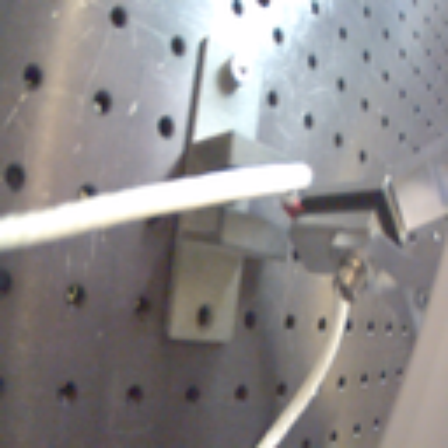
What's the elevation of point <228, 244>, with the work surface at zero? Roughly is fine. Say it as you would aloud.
twenty-seven millimetres

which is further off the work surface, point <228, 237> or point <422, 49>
point <228, 237>

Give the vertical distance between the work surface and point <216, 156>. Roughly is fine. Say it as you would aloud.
nineteen millimetres

